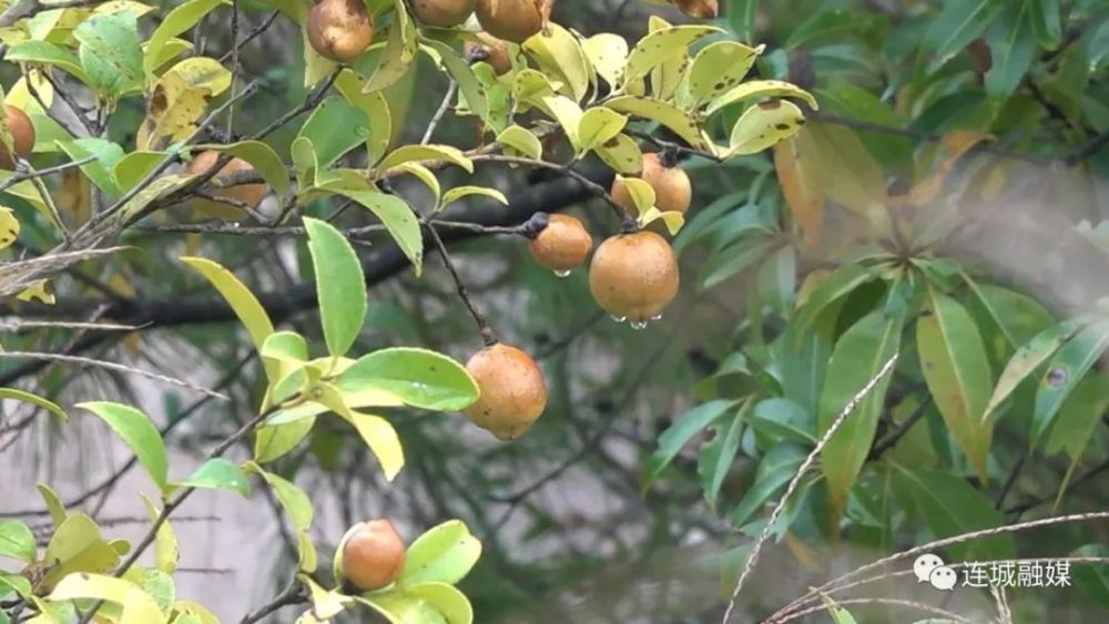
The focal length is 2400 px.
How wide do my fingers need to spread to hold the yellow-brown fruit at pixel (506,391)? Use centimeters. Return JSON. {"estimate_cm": 3.0}
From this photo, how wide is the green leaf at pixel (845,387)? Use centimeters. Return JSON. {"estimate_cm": 3.0}
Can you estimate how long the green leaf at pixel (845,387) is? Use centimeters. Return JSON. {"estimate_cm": 9.9}
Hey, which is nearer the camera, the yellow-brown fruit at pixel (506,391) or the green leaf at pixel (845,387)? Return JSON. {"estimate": "yellow-brown fruit"}
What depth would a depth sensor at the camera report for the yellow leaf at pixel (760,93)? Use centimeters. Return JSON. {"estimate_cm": 95.2}
